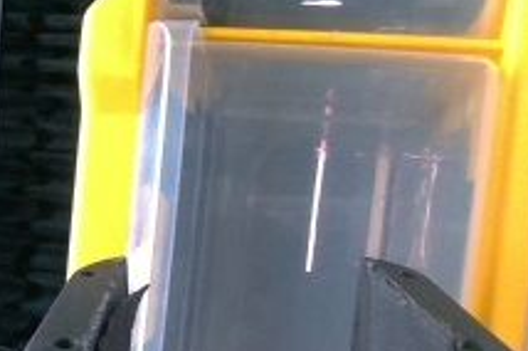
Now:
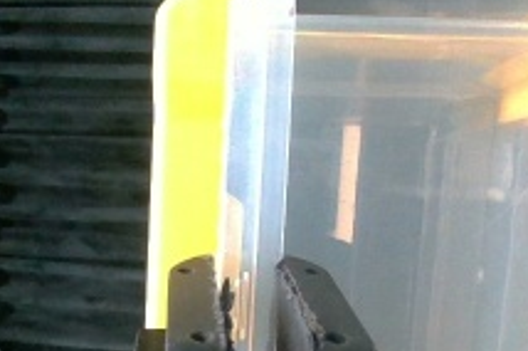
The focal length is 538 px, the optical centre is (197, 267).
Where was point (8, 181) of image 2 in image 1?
[49, 198]
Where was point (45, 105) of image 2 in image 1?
hidden
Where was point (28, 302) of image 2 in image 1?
hidden
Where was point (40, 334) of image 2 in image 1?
hidden
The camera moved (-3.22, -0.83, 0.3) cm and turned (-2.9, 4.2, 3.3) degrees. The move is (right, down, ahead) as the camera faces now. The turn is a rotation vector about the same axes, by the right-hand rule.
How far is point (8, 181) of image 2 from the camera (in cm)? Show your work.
Same point in image 1: (49, 198)
Lens distortion: small
Without the rotation = (49, 198) rotated by (2.9, -4.2, -3.3) degrees = (0, 178)
Shift in x = 0 − 8 = -8 px, too small to triangulate
Depth ≈ 200.7 cm
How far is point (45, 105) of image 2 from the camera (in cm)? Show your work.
Same point in image 1: hidden, so can't triangulate
Depth ≈ 197.3 cm
